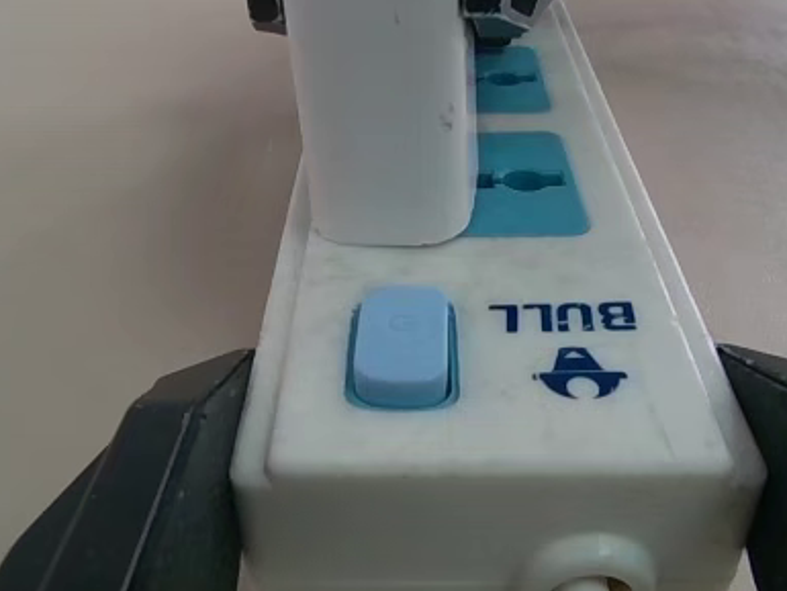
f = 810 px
Query: Suppose the robot wants the power strip dead centre in its view. Should it rotate the camera right or left?
Result: Right.
Query: If we want the blue switch and the power strip less likely to touch, which way should the blue switch be nudged sideways in the picture, right or left?
Result: Left.
